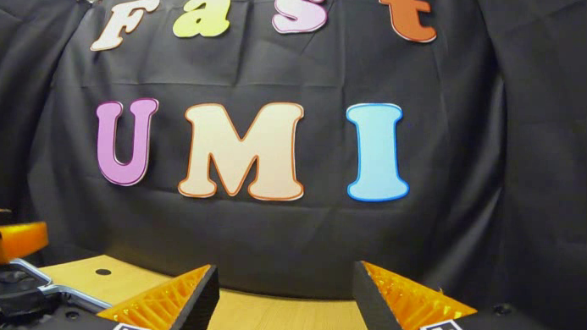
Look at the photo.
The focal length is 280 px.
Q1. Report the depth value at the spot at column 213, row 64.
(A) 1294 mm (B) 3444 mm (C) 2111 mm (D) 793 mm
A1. D

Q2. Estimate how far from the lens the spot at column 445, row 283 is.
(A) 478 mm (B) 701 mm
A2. B

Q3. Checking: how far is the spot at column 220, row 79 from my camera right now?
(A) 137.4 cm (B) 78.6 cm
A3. B

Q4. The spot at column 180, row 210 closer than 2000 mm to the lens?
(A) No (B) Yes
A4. B

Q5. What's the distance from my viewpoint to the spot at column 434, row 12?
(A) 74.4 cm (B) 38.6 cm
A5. A

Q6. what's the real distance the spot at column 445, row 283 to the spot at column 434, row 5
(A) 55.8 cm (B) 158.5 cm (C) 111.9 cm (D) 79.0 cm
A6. C

